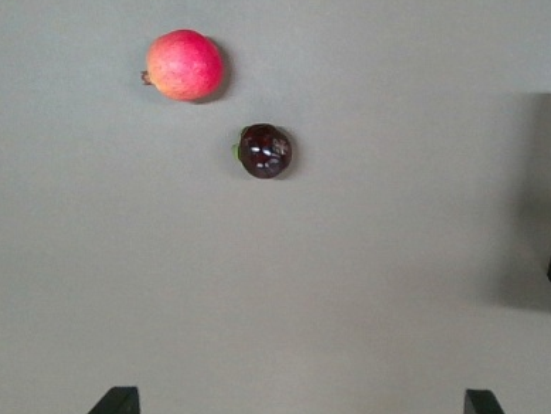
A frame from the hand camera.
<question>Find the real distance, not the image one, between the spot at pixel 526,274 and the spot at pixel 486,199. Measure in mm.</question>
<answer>about 103 mm</answer>
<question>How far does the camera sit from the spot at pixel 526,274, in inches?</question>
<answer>about 24.4 in</answer>
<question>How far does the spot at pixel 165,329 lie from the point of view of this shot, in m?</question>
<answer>about 0.704 m</answer>
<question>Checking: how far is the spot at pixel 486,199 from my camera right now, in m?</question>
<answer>about 0.615 m</answer>
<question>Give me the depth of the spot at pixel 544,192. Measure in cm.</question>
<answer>about 60.4 cm</answer>
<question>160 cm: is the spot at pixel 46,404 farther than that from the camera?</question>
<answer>no</answer>
